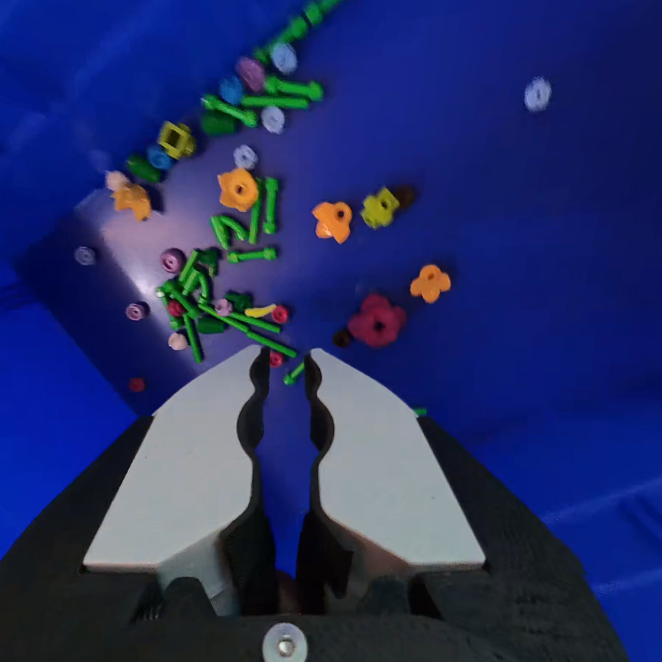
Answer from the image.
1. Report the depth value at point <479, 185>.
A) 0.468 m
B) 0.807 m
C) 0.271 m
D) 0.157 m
D
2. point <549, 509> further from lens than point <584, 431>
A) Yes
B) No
B
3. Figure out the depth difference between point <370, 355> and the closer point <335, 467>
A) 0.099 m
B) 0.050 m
A
